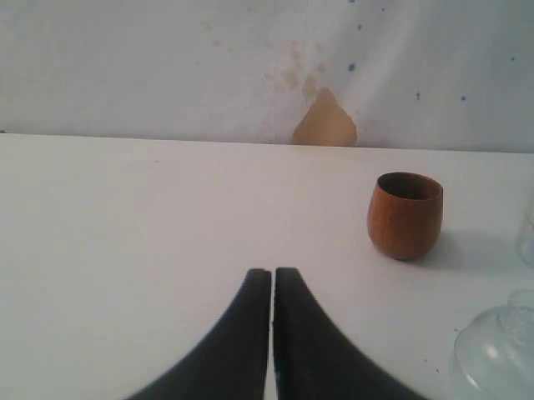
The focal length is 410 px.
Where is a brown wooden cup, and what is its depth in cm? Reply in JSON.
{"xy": [405, 216], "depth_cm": 41.0}
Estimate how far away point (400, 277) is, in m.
0.42
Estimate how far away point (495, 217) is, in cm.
52.5
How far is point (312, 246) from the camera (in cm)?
46.5
